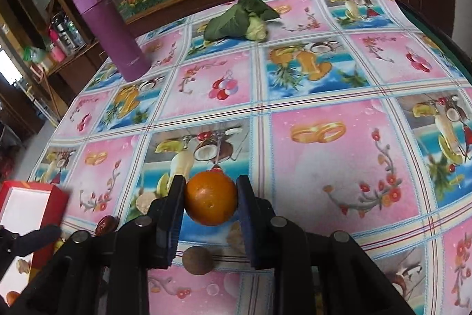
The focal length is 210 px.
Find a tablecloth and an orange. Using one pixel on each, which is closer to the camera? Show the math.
Tablecloth: pixel (315, 94), depth ≈ 20.7 cm
Orange: pixel (211, 197), depth ≈ 10.5 cm
Compare the depths: 10.5 < 20.7
Closer: orange
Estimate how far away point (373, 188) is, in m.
0.124
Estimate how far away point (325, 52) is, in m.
0.247
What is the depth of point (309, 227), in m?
0.129
